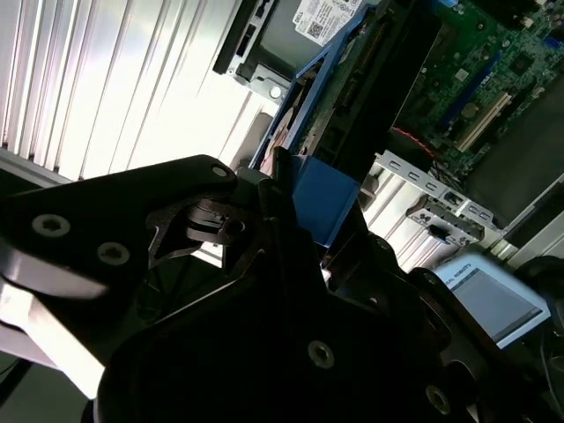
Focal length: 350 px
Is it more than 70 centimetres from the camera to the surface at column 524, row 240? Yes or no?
no
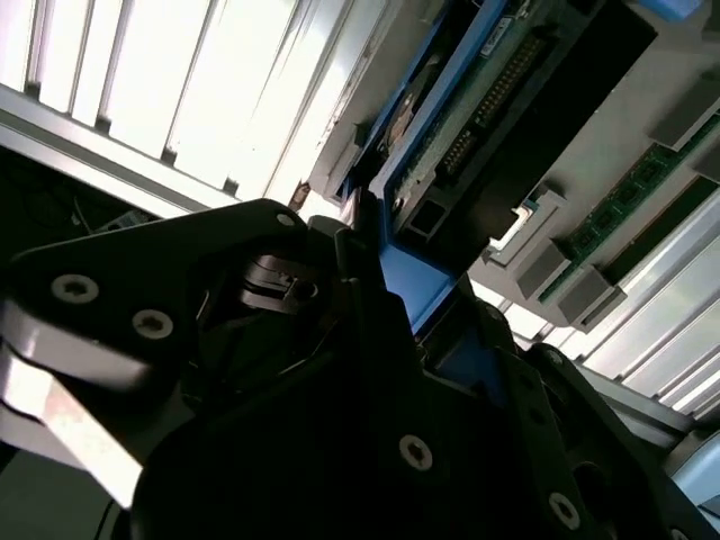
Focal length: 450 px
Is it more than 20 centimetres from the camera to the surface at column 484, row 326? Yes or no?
no
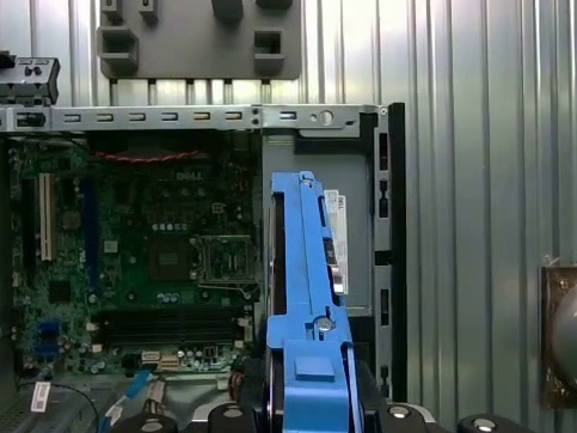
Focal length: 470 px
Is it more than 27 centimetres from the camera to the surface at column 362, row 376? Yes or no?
no
